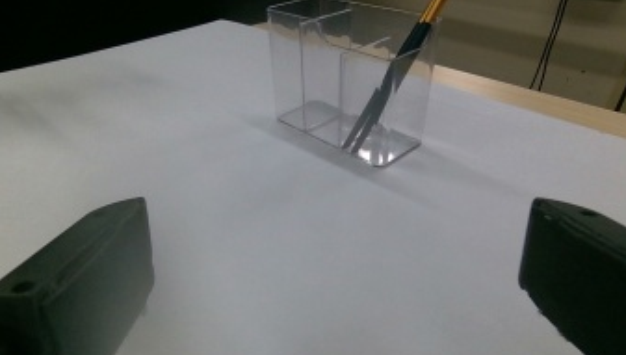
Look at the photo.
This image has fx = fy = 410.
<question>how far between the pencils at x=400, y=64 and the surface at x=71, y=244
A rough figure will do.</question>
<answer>around 241 mm</answer>
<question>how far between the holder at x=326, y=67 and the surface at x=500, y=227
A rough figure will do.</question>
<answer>around 163 mm</answer>
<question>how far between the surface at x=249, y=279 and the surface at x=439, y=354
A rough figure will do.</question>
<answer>around 104 mm</answer>
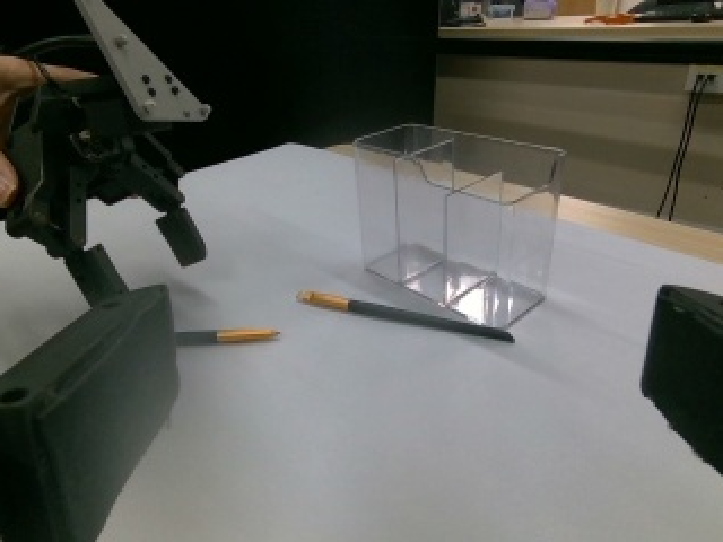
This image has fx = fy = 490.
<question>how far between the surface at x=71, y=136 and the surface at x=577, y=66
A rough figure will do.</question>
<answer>around 1478 mm</answer>
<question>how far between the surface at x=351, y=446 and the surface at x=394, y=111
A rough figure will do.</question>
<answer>around 1208 mm</answer>
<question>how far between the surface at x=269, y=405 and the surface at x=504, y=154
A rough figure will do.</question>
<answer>around 208 mm</answer>
